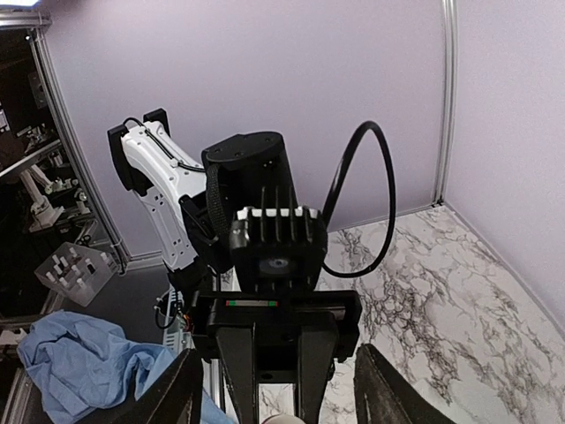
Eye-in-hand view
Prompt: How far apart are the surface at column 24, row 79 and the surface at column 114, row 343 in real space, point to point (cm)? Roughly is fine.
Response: 75 cm

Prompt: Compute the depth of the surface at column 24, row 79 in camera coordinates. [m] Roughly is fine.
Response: 0.60 m

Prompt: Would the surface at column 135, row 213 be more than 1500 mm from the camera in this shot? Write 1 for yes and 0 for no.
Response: 0

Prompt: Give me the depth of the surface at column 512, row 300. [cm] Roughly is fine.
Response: 53 cm

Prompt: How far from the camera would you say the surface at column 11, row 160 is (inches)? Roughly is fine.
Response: 30 in

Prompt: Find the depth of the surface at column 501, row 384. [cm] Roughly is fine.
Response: 39 cm

